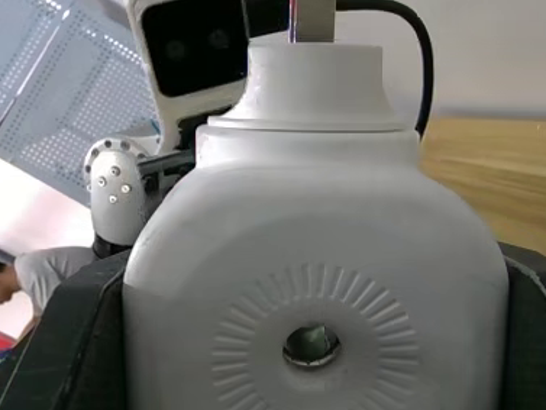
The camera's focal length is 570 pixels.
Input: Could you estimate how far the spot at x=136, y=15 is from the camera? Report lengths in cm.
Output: About 21.8 centimeters.
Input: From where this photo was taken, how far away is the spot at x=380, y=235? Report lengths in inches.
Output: About 3.1 inches.
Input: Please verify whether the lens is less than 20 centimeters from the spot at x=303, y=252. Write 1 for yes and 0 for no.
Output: 1
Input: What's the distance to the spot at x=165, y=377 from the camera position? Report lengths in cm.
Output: About 7.9 centimeters.
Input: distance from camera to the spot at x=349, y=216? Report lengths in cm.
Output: About 7.8 centimeters.
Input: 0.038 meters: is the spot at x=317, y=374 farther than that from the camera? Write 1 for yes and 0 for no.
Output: 1
